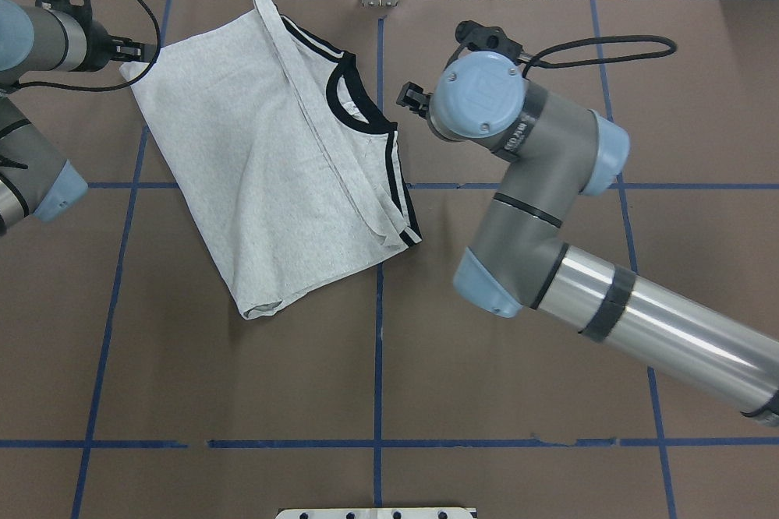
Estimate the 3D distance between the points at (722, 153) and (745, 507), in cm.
55.5
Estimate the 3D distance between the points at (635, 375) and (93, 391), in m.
0.779
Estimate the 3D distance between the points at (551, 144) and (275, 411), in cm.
52.2
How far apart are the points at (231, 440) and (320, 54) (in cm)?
66.1
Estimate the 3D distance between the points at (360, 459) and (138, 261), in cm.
45.5
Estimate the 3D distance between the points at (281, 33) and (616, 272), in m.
0.732
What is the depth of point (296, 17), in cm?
102.3
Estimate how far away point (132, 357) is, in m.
0.794
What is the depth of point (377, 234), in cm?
84.1
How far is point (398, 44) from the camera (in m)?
0.999
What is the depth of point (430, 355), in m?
0.799
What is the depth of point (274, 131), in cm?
92.7
